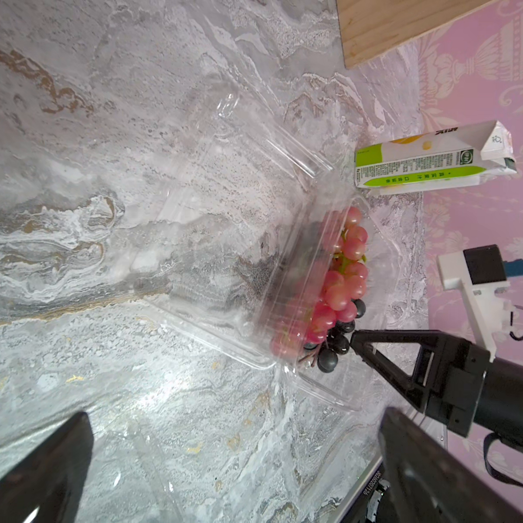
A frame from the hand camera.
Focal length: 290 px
Prompt: What is the lateral distance, with direction, from the gripper tips to the small white-green carton located at (x=456, y=157)?
Response: Looks like 8.3 inches to the right.

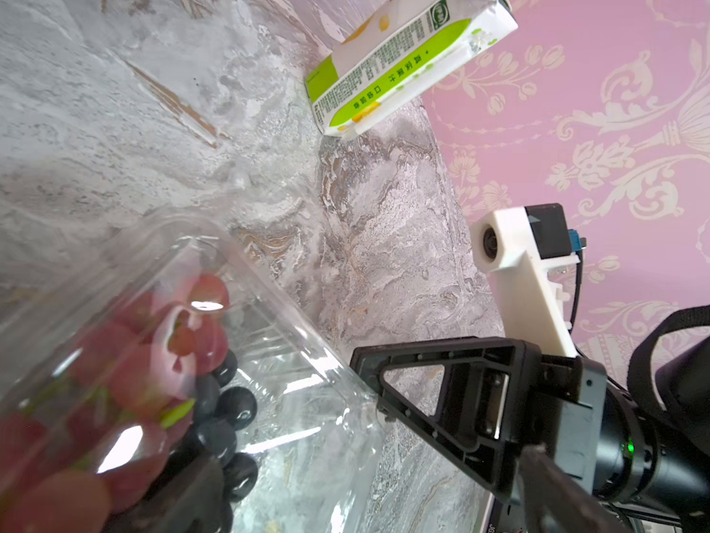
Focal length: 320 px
Prompt: What is the lateral distance, with direction, from the gripper tips to the small white-green carton located at (x=420, y=38)?
Response: Looks like 1.2 inches to the right.

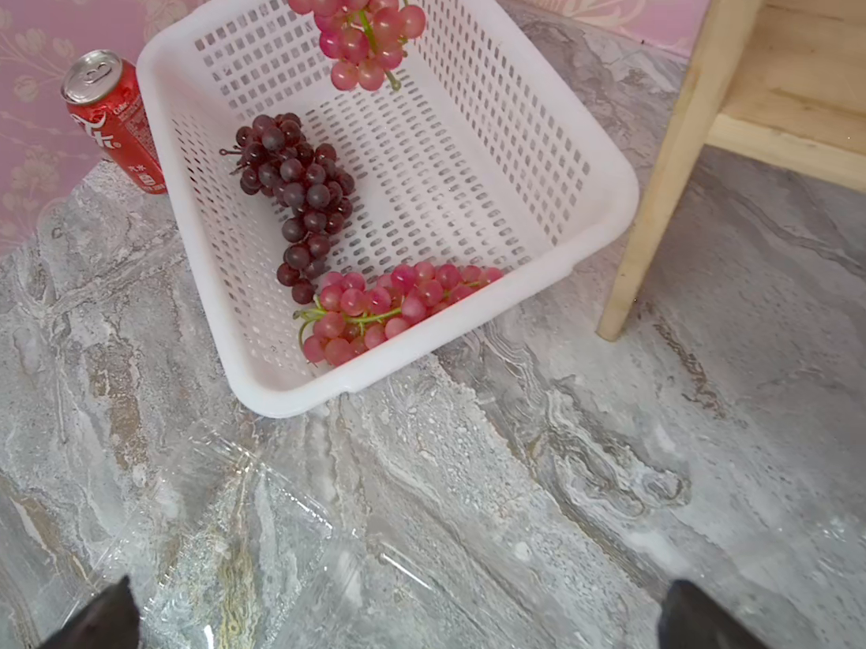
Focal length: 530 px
Prompt: What is the lateral distance, with direction, from the gripper tips to the red cola can located at (x=102, y=95)?
Response: Looks like 9.1 inches to the left.

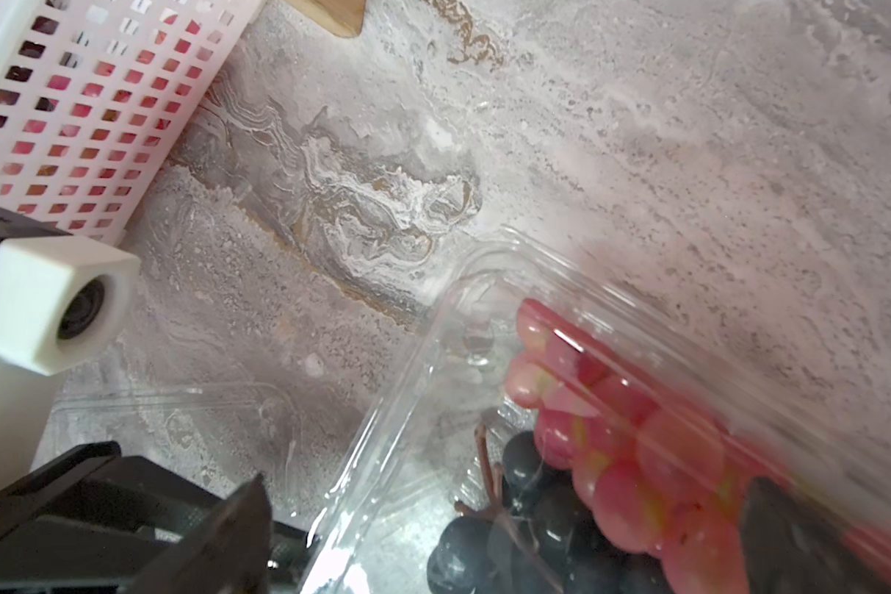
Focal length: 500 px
Prompt: What is the lateral distance, with direction, from the gripper tips to the white basket located at (x=49, y=135)?
Response: Looks like 7.6 inches to the left.

